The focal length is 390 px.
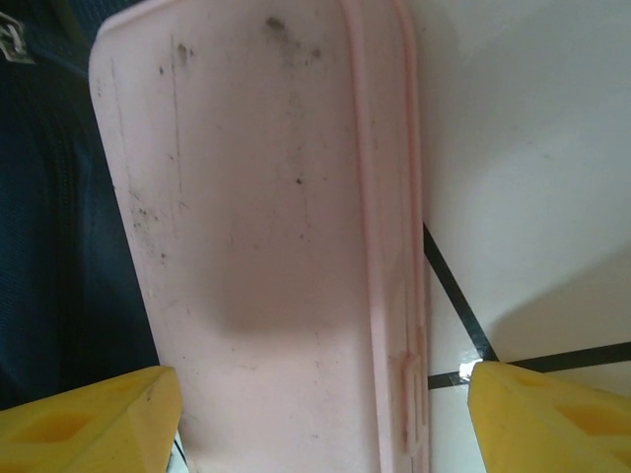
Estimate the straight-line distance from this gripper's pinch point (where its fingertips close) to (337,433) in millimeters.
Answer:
14

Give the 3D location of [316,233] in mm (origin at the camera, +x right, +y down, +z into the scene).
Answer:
(0, -2, 77)

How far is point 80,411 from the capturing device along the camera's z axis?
2.75 inches

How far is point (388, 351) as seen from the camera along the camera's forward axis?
82 millimetres

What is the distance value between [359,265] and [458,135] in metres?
0.036

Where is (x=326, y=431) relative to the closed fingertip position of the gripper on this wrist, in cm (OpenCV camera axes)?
(0.1, 1.3, 0.4)

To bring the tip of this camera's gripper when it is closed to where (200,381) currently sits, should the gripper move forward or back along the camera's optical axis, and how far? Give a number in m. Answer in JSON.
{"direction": "forward", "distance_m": 0.027}

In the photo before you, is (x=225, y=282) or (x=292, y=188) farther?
(x=225, y=282)

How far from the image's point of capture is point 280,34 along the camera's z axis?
2.67 inches

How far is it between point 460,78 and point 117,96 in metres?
0.084

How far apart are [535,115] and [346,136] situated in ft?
0.124

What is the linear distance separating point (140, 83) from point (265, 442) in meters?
0.103

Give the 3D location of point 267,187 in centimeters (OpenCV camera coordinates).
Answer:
(-1.0, -1.1, 8.0)

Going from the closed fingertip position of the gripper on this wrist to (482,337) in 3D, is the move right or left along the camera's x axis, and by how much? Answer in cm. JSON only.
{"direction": "right", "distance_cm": 3.9}

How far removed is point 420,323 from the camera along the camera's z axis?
0.321 feet

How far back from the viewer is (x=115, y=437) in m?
0.066

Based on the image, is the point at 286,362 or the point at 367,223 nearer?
the point at 367,223

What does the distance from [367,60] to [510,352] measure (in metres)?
0.073

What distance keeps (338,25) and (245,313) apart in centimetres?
6.7

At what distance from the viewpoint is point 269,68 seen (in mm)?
71

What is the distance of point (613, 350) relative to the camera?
3.09 inches

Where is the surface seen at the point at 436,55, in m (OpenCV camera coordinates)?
(0.025, -0.039, 0.081)

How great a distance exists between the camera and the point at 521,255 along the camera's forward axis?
84 mm

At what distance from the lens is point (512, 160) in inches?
3.11

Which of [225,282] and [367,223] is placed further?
[225,282]
